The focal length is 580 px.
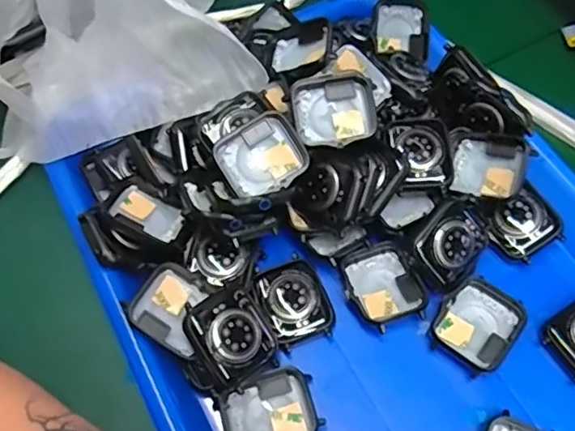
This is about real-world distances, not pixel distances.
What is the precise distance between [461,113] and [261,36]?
12.8cm

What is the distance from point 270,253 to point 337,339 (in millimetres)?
58

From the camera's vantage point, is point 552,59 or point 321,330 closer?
point 321,330

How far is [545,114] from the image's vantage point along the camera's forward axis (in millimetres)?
367

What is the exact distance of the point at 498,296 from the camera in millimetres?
305

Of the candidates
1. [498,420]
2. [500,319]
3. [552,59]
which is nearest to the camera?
[498,420]

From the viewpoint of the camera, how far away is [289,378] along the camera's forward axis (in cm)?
28.9

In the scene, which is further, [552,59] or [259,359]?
[552,59]

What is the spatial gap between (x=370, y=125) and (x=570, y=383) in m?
0.163

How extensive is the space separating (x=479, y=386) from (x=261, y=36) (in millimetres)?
233

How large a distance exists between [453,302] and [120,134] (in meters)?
0.196

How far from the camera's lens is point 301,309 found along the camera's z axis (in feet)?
0.983

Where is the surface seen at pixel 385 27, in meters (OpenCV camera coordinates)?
(0.061, -0.116, 0.359)

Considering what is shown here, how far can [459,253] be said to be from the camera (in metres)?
0.303

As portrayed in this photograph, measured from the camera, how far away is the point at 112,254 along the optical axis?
0.294 m

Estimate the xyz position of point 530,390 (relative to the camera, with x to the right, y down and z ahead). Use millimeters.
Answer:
(120, 86, 287)

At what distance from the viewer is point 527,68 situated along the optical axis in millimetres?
396

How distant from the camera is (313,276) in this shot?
1.046ft

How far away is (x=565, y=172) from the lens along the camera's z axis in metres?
0.314

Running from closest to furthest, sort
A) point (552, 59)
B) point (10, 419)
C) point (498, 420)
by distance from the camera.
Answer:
1. point (10, 419)
2. point (498, 420)
3. point (552, 59)

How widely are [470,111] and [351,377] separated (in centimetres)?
15.9

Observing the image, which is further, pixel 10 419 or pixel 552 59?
pixel 552 59

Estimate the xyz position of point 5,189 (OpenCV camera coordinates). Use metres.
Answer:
(-0.168, -0.016, 0.347)
